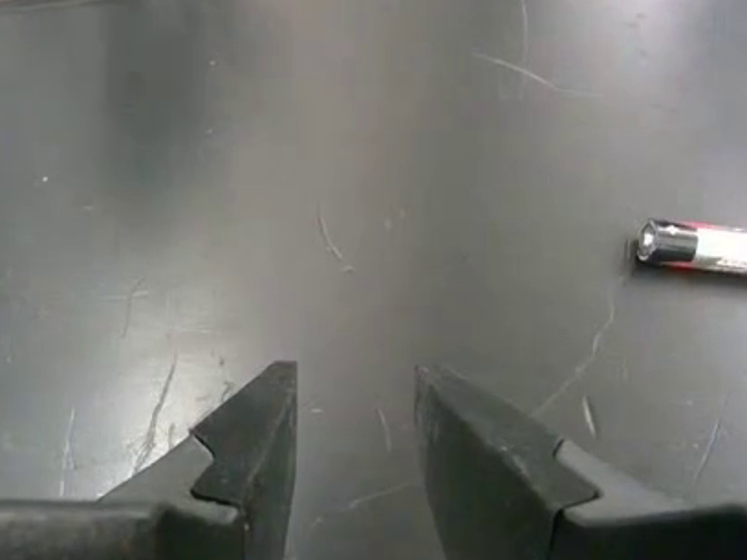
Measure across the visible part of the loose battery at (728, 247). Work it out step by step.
Real span: about 1.5 cm
Endpoints: (725, 274), (731, 228)
Apparent span = sqrt((731 - 725)^2 + (274 - 228)^2) = 46 px
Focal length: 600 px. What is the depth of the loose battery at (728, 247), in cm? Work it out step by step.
Depth = focal length * real span / apparent span = 600 * 1.5 / 46 = 19.6 cm
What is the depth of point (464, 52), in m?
0.247
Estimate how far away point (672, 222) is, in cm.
21.3
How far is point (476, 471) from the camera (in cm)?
7.6
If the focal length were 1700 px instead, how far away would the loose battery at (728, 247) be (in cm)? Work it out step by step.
Depth = focal length * real span / apparent span = 1700 * 1.5 / 46 = 55.4 cm
